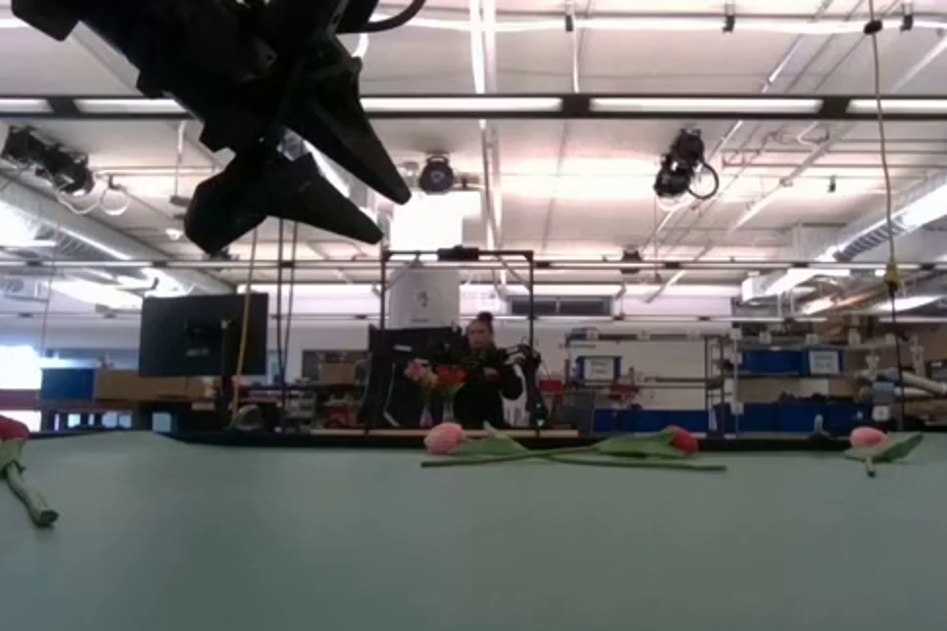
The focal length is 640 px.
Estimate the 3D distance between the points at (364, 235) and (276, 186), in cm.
5.5
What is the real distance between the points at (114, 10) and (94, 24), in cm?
1.9
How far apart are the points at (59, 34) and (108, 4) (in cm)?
5.7
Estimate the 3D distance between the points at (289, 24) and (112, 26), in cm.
10.9
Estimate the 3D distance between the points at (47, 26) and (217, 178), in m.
0.11
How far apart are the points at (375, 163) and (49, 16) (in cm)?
18.7
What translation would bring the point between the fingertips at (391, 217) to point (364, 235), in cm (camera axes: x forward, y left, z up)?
0.4, 1.7, -1.0
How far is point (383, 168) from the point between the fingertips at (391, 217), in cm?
3.1
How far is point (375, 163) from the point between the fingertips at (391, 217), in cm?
3.5
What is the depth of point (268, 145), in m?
0.36
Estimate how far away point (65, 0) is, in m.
0.33
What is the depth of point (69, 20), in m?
0.35
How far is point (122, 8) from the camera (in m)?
0.32
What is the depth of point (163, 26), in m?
0.32
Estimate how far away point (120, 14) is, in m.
0.32
